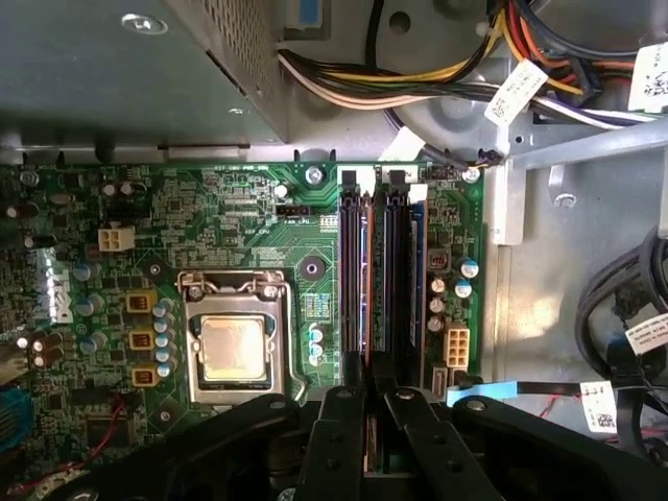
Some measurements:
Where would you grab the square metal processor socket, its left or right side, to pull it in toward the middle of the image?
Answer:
right
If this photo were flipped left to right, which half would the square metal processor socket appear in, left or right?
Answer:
right
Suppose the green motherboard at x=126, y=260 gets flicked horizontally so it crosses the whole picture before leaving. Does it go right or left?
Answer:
right
